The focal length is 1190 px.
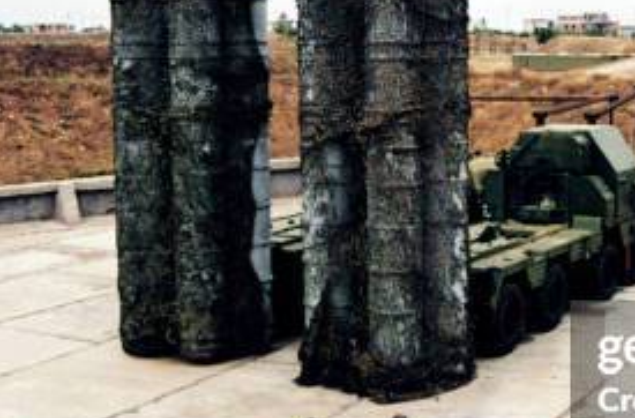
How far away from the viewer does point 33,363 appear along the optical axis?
16341mm

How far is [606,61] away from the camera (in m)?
55.7

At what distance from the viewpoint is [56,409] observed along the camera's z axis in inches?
562

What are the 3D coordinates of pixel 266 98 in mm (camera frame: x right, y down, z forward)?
(-663, -1472, 15933)

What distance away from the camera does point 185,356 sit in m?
16.0

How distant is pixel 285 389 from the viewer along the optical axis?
14754 millimetres

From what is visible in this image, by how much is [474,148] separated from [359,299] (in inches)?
957

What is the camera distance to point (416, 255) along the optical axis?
14069 millimetres

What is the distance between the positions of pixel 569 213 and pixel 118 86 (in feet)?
24.7

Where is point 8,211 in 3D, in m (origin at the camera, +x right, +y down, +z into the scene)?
(-7.08, 0.06, 28.27)

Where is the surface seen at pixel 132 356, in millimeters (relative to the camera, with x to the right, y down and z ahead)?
(-2488, 2009, 16472)

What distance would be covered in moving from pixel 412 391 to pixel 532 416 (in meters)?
1.54

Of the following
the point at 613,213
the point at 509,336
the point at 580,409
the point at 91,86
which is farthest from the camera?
the point at 91,86

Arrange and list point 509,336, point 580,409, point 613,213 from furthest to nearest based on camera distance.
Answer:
1. point 613,213
2. point 509,336
3. point 580,409

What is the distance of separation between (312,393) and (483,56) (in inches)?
2082

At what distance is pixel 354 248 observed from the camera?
1437 centimetres

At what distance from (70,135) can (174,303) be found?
21.1 meters

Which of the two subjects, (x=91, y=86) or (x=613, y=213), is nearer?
(x=613, y=213)

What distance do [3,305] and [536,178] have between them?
894 cm

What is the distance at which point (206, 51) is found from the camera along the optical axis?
50.3 feet

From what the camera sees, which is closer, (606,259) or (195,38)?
(195,38)

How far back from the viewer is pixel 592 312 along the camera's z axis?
60.6 feet

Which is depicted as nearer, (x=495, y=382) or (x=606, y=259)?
(x=495, y=382)
